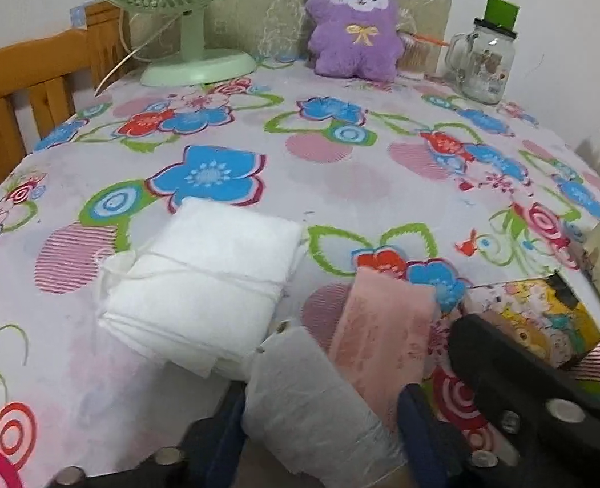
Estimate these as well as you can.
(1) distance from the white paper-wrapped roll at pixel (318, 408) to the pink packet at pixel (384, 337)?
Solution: 4.8 cm
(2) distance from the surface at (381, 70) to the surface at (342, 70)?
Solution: 5.5 cm
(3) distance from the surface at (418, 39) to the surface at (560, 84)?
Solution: 39.4 cm
